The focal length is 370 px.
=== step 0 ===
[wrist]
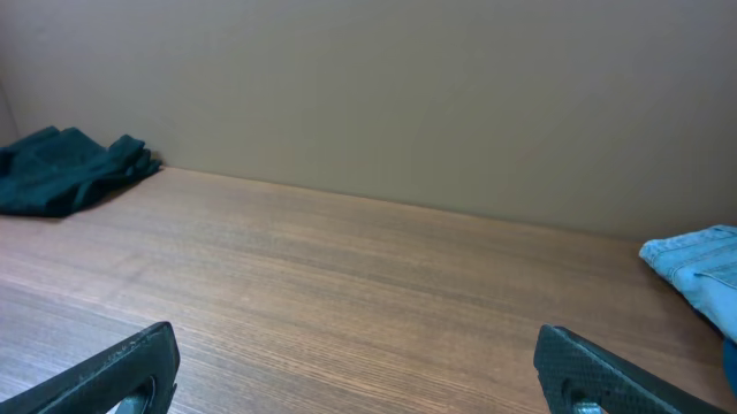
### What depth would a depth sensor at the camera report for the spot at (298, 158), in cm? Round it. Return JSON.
{"estimate_cm": 66}

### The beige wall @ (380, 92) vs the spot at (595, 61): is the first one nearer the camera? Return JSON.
{"estimate": false}

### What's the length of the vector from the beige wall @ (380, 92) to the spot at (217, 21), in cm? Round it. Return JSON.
{"estimate_cm": 29}

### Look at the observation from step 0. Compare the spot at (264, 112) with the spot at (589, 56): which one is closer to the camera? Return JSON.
{"estimate": "spot at (589, 56)"}

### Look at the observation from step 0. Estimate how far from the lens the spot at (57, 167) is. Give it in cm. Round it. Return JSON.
{"estimate_cm": 67}

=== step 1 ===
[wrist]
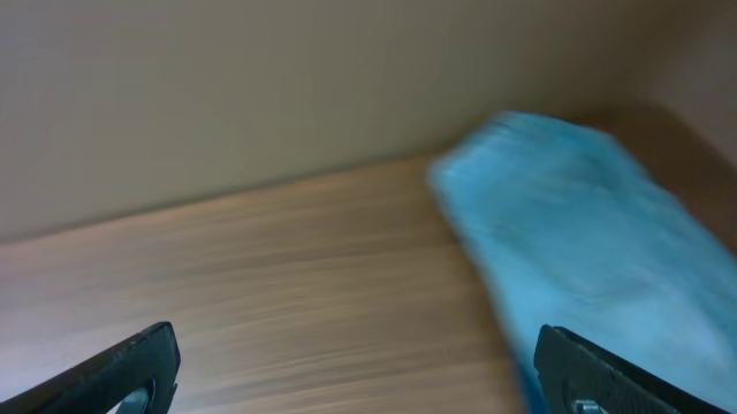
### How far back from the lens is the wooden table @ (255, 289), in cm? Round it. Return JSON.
{"estimate_cm": 37}

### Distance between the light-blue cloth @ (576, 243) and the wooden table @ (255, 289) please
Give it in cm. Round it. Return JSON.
{"estimate_cm": 31}

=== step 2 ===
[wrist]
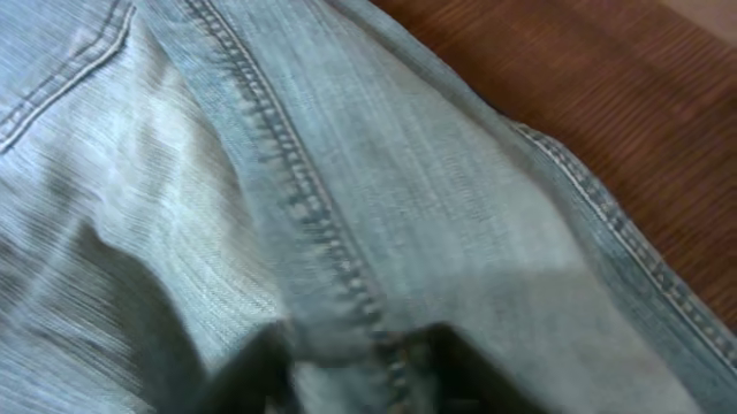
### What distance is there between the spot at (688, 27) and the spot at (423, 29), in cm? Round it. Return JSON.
{"estimate_cm": 13}

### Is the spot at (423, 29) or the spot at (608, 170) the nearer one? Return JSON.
{"estimate": "spot at (608, 170)"}

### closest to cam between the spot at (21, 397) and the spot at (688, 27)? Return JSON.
{"estimate": "spot at (21, 397)"}

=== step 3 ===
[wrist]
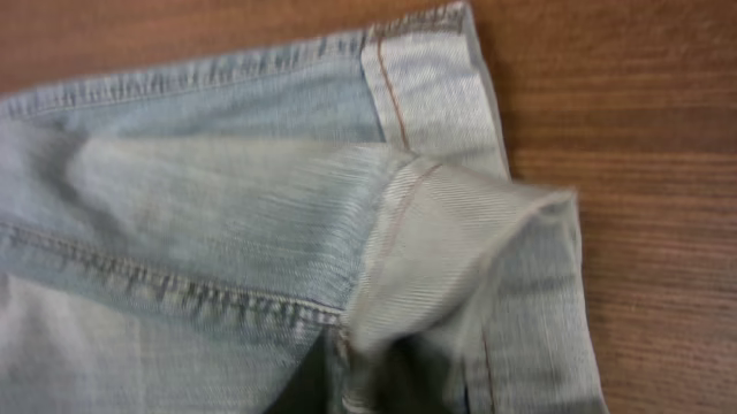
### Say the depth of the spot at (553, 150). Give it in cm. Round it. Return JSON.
{"estimate_cm": 12}

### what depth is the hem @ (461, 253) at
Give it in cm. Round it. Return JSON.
{"estimate_cm": 11}

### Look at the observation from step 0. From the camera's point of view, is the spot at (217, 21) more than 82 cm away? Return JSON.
{"estimate": false}

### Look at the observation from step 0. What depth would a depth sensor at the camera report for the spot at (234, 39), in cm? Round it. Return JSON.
{"estimate_cm": 60}

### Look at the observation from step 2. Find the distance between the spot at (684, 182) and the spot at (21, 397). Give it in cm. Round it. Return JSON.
{"estimate_cm": 29}

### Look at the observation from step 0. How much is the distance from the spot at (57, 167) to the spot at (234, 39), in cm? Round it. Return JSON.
{"estimate_cm": 41}

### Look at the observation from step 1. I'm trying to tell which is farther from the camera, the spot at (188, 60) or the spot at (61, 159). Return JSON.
{"estimate": "spot at (61, 159)"}

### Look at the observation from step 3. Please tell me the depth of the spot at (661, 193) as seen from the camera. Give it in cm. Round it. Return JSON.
{"estimate_cm": 11}

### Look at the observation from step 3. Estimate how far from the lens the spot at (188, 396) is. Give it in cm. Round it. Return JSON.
{"estimate_cm": 14}

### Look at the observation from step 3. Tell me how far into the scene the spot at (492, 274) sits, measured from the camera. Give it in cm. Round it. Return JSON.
{"estimate_cm": 11}

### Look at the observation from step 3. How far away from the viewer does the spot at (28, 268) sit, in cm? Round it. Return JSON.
{"estimate_cm": 17}

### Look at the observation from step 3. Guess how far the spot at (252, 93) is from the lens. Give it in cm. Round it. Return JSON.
{"estimate_cm": 15}

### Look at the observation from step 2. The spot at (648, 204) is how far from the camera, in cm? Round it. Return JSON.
{"estimate_cm": 15}

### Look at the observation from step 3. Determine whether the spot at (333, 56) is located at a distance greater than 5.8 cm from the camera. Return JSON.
{"estimate": true}

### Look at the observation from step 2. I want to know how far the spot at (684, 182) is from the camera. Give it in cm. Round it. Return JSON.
{"estimate_cm": 15}

